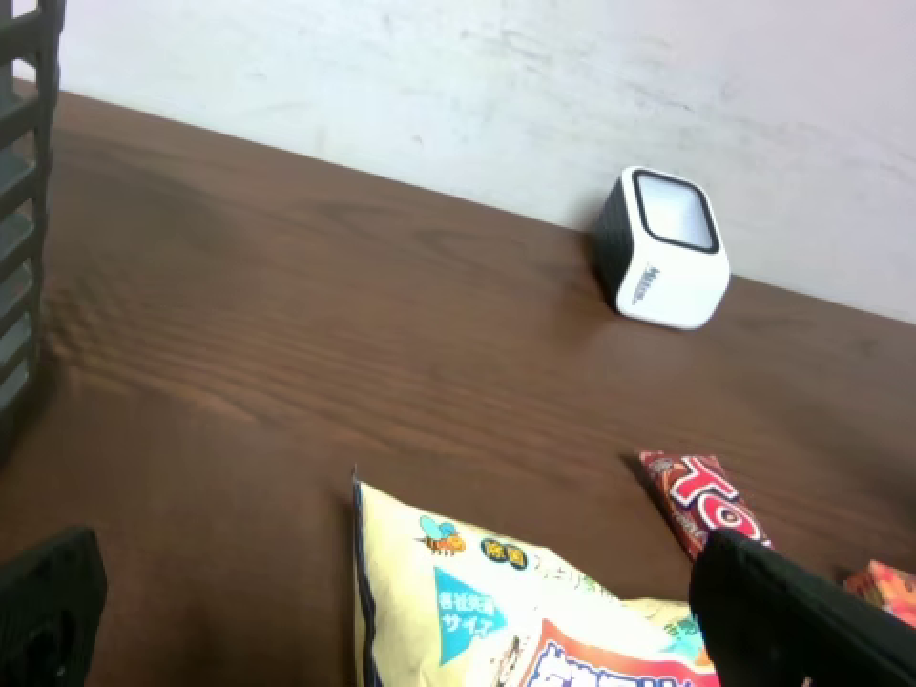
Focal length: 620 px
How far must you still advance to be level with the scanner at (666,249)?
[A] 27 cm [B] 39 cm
[B] 39 cm
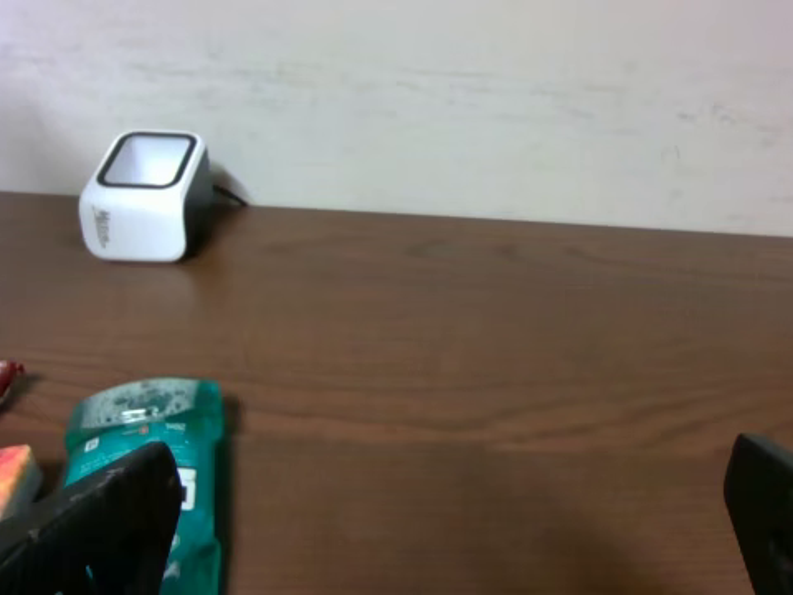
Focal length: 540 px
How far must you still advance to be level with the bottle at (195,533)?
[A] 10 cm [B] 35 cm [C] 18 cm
[A] 10 cm
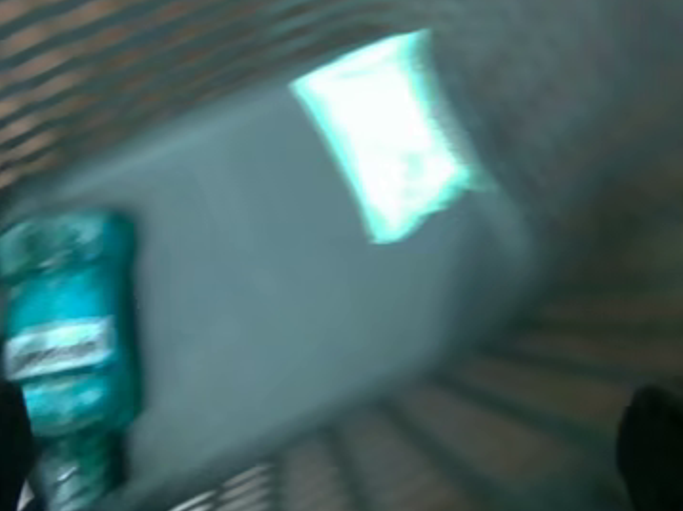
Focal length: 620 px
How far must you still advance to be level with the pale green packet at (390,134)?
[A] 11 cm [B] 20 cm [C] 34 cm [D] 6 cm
[C] 34 cm
